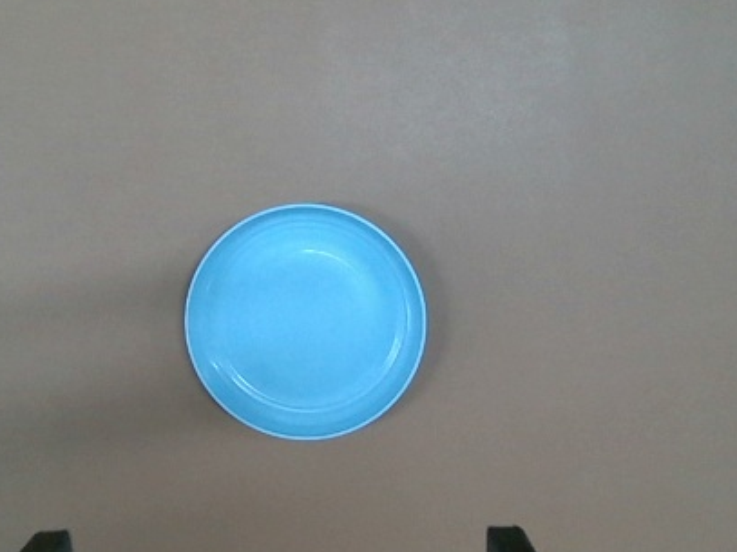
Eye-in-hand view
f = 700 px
Input: Compute the depth of point 585,171 in camera coordinates.
a: 2739 millimetres
b: 586 millimetres
c: 980 millimetres
d: 1638 millimetres
Output: b
Input: What distance is point 248,76 from the camera at?
a: 992 millimetres
b: 566 millimetres
Output: b
Input: distance camera the blue plate at 308,321
a: 1215 millimetres
b: 592 millimetres
c: 288 millimetres
d: 140 millimetres
Output: b
Input: How far away does point 622,259 sit from the point where this was shot?
a: 325 millimetres
b: 597 millimetres
Output: b
